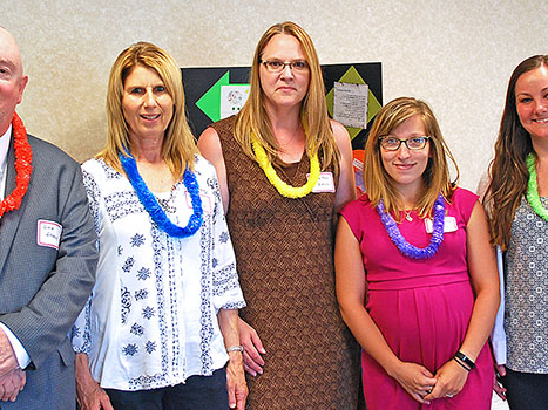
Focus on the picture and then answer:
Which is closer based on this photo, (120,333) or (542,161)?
(120,333)

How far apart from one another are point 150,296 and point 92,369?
31 centimetres

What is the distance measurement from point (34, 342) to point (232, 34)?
2.12 meters

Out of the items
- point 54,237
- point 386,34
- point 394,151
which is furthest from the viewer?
point 386,34

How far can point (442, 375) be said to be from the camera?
2.19 m

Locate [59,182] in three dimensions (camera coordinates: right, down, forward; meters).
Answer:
(-0.67, -0.07, 1.94)

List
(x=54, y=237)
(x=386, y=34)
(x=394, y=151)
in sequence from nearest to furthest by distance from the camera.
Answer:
(x=54, y=237), (x=394, y=151), (x=386, y=34)

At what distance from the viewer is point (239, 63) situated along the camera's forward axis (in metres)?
3.35

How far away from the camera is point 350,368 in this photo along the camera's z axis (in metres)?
2.49

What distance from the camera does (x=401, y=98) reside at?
244cm

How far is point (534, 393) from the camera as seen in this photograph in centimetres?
229

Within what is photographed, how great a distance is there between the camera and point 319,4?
11.4 ft

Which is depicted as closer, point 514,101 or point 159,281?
point 159,281

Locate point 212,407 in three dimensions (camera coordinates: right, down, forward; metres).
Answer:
(-0.21, 0.69, 2.11)

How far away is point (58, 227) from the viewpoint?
1.87 m

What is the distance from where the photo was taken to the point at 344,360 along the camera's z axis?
96.7 inches

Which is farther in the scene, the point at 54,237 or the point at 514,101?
the point at 514,101

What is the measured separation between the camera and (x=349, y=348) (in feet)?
8.15

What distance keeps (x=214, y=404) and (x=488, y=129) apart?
2601mm

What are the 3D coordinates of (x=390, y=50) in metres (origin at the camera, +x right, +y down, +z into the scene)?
(0.68, -0.90, 3.66)

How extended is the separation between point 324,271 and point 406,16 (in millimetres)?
1930

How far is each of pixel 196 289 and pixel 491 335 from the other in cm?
114

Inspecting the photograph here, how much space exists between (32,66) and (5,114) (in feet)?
4.01
